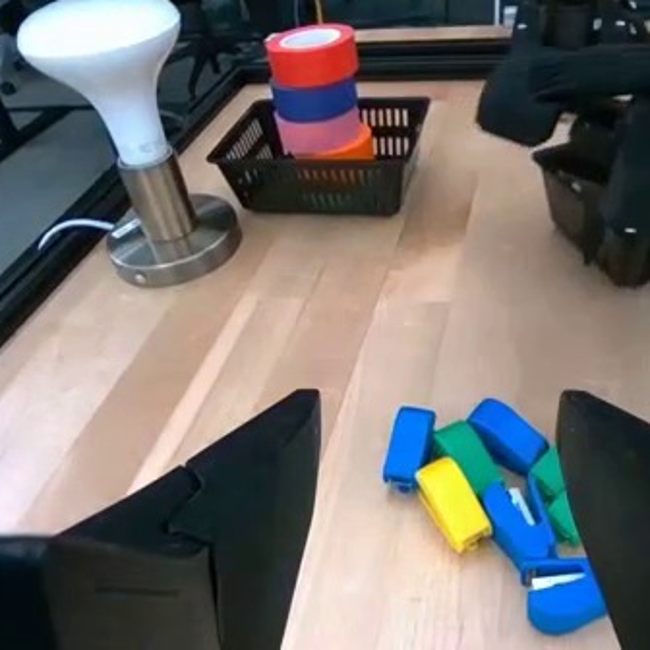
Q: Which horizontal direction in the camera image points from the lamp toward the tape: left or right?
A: right
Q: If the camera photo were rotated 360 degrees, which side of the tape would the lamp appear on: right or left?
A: left
